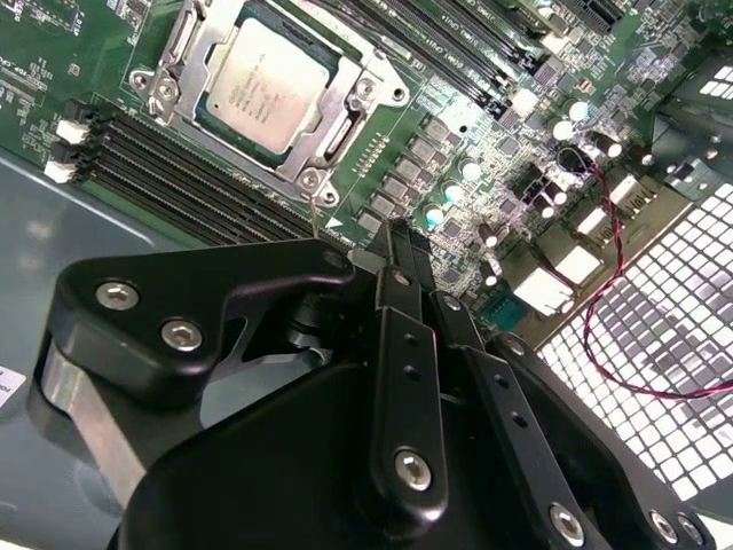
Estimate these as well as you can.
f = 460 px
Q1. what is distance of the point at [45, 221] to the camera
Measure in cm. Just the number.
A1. 21.6

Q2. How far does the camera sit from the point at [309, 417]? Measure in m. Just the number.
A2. 0.075

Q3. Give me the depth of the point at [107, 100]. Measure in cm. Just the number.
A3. 19.5

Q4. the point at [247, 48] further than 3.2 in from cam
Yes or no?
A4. yes

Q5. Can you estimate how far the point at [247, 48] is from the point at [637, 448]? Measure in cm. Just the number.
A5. 20.2

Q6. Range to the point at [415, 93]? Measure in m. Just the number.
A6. 0.192

